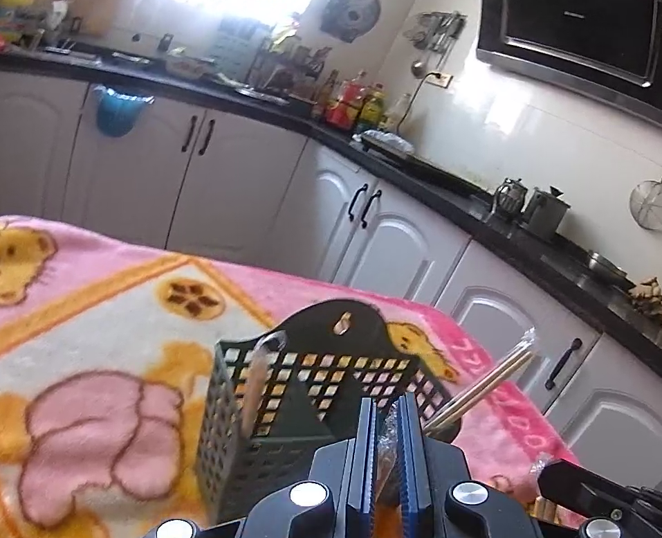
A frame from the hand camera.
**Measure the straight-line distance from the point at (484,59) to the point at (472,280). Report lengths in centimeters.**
Looks like 113.5 cm.

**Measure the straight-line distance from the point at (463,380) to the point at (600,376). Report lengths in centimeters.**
Looks like 35.3 cm.

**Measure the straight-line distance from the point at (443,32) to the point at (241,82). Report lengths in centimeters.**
Looks like 98.0 cm.

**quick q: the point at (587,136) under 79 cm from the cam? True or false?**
false

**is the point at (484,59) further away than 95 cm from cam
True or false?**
true

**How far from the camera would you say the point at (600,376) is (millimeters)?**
I'd say 702 mm.

